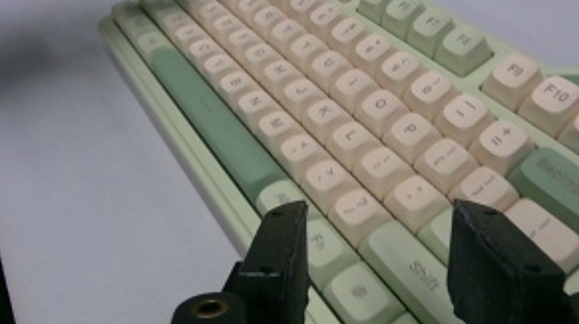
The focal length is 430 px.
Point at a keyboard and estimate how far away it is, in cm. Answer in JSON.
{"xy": [335, 98], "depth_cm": 19.1}
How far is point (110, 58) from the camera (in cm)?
28.5
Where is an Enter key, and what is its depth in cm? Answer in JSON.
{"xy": [548, 179], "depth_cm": 14.2}
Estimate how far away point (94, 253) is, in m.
0.195
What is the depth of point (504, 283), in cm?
7.2
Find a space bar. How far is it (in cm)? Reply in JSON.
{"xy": [243, 158], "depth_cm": 17.7}
